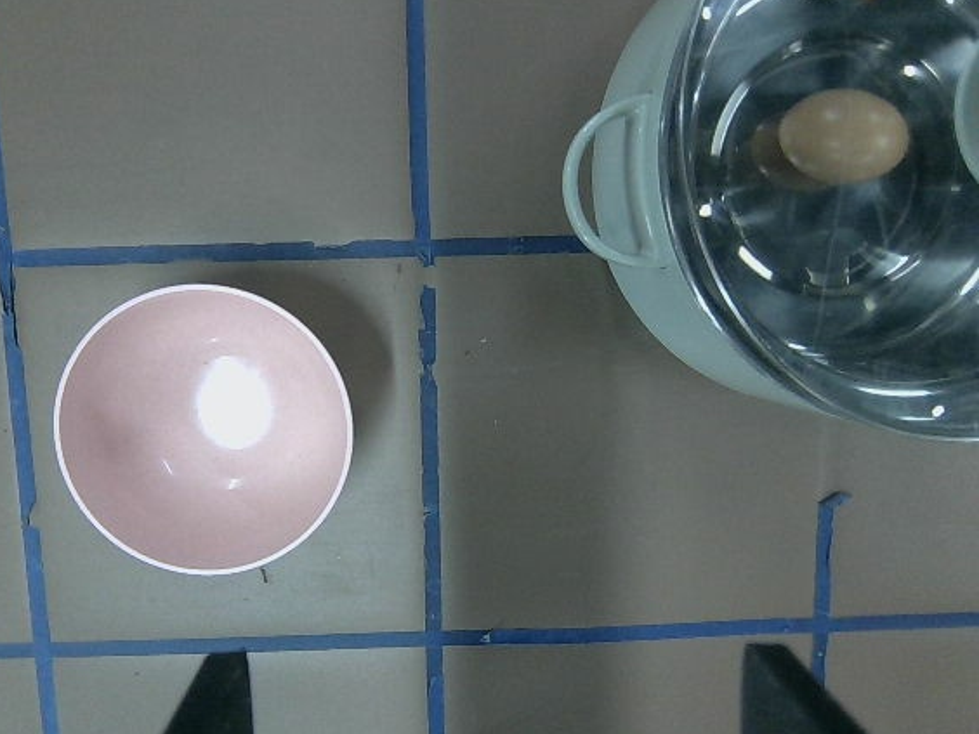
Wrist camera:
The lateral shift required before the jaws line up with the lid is 15.1 cm right.
